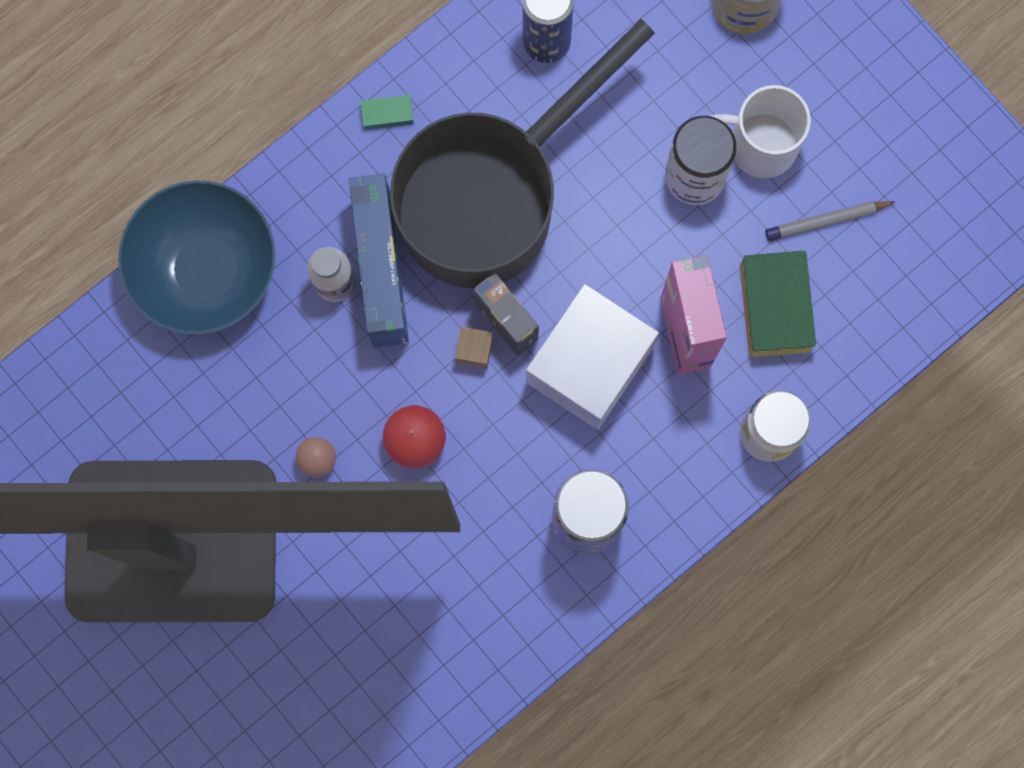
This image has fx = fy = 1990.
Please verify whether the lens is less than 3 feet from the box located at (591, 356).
No
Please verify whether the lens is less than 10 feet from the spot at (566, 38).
Yes
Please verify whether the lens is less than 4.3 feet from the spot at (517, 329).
No
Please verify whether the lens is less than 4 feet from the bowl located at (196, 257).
No
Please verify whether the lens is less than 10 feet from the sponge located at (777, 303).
Yes
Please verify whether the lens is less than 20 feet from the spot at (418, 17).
Yes
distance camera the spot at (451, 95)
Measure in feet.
7.1 feet
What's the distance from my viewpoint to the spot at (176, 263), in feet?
7.0 feet
